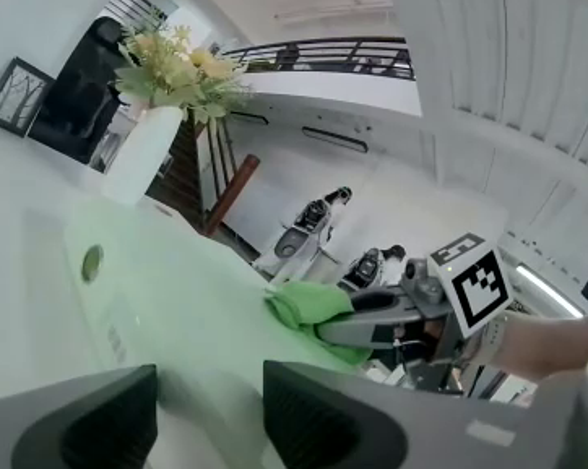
nearer to lens (the spot at (135, 174) / the spot at (262, 59)) - The spot at (135, 174).
range to the spot at (119, 314) - 9.8 cm.
the spot at (119, 314) to the spot at (15, 305) dist - 7.7 cm.
viewer distance to the spot at (122, 453) - 4.6 cm.
3D dist the spot at (262, 59) to the spot at (393, 93) - 297.6 cm.
the spot at (122, 453) to the spot at (135, 174) dist - 38.3 cm.
